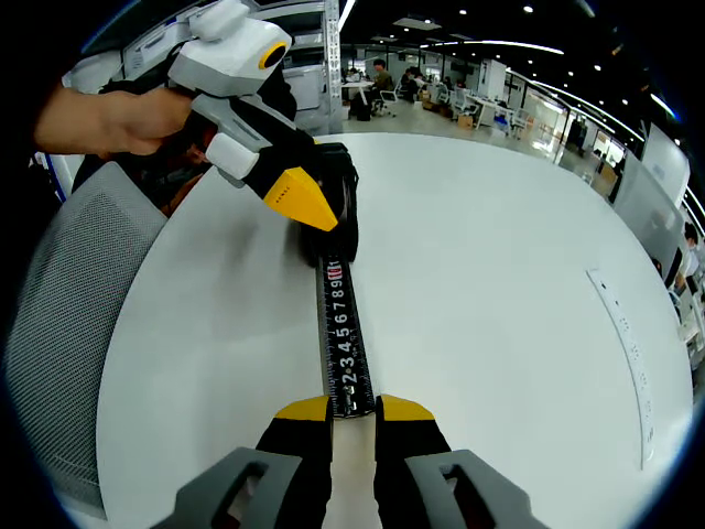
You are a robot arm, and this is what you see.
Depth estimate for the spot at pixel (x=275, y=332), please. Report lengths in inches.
Its depth is about 6.1 in.
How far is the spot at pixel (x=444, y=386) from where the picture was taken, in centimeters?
13.1 cm, roughly.
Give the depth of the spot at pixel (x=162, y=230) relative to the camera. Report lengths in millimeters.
That's 243 mm.
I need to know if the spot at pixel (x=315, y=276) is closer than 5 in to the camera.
no
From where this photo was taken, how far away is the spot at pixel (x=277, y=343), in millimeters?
The camera is 150 mm from the spot at pixel (x=277, y=343).
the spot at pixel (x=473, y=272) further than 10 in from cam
no
